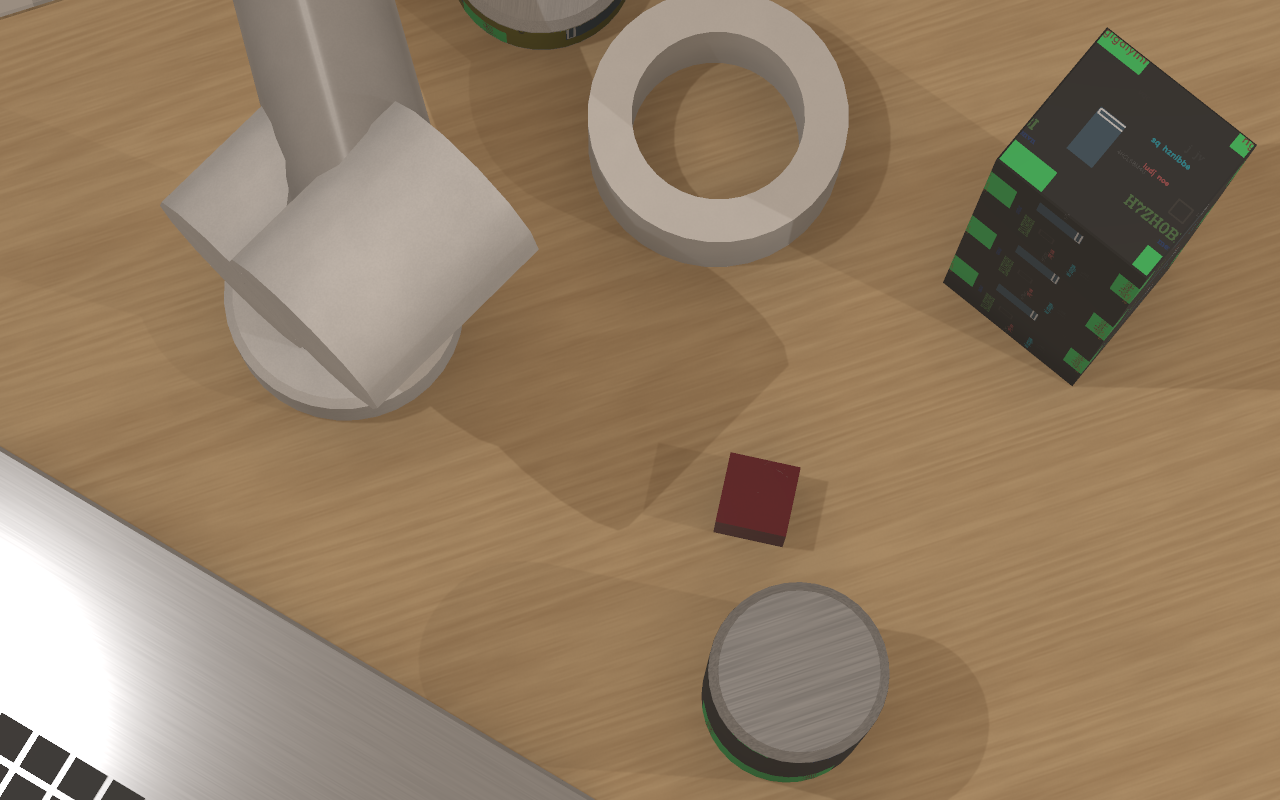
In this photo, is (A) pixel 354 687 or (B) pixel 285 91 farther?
(A) pixel 354 687

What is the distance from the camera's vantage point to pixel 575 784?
149.5cm

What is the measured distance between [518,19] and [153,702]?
1.117 feet

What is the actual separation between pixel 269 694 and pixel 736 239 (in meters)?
0.283

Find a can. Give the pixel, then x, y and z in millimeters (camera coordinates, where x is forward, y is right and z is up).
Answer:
[794, 681], at (1394, 63, -114)

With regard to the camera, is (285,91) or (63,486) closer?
(285,91)

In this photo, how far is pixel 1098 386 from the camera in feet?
5.019

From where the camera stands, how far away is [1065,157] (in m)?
1.325

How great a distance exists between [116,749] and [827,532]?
0.324 metres

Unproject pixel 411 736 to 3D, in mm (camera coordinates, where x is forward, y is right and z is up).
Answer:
(1486, -99, -146)

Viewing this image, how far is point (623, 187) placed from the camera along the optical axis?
149.6cm

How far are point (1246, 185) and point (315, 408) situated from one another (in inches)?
16.93

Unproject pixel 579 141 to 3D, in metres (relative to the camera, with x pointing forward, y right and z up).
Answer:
(1.549, -0.027, 0.117)

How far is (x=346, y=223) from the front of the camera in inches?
49.67

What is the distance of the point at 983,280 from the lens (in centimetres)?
148.6

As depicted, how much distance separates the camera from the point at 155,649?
4.895ft

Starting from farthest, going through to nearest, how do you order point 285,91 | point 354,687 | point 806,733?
point 354,687, point 806,733, point 285,91

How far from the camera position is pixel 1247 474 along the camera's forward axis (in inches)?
59.96
